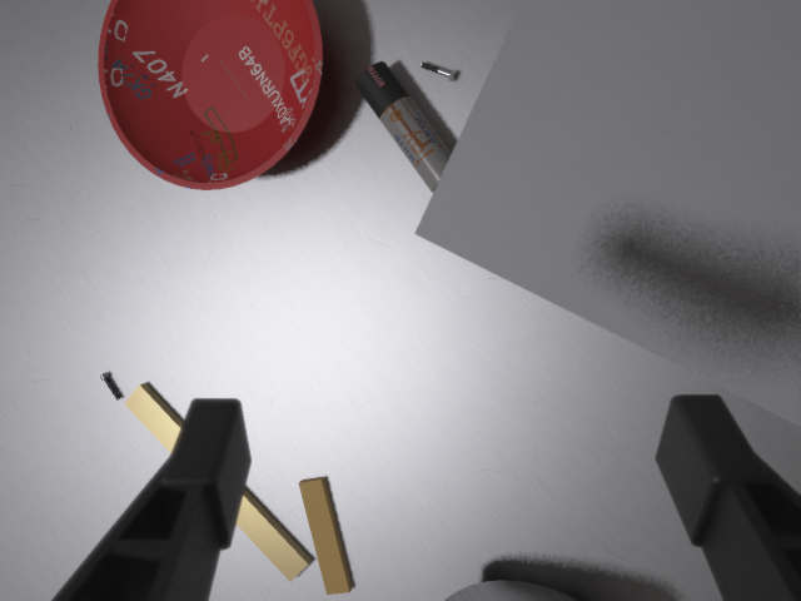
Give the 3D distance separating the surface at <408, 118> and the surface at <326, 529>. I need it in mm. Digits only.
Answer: 221
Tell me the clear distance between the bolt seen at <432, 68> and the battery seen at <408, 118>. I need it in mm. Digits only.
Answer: 13
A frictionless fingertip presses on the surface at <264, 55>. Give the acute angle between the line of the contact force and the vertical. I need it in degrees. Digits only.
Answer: 0
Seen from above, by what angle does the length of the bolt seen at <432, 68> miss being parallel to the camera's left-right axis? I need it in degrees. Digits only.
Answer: 22
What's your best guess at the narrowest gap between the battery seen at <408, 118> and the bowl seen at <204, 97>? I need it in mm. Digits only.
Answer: 18
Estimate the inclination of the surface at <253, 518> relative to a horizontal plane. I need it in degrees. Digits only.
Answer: 1
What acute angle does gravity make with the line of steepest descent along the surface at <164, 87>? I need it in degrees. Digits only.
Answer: 53
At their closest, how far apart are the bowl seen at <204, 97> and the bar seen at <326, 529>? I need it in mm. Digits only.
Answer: 161
